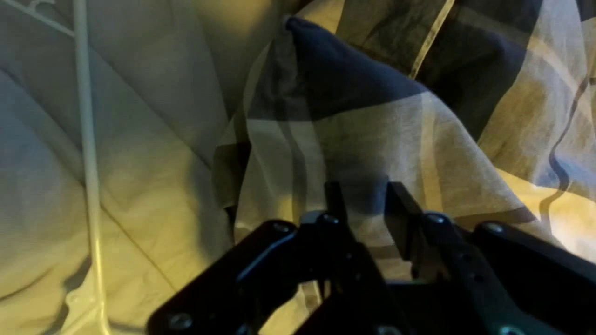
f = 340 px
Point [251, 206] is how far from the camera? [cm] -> 20.1 cm
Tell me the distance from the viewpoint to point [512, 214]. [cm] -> 18.1 cm
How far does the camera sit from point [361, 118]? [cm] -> 16.0 cm
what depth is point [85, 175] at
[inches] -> 8.7 in
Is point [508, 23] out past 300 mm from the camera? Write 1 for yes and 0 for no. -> 0
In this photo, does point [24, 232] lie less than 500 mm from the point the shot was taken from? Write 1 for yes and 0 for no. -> 1
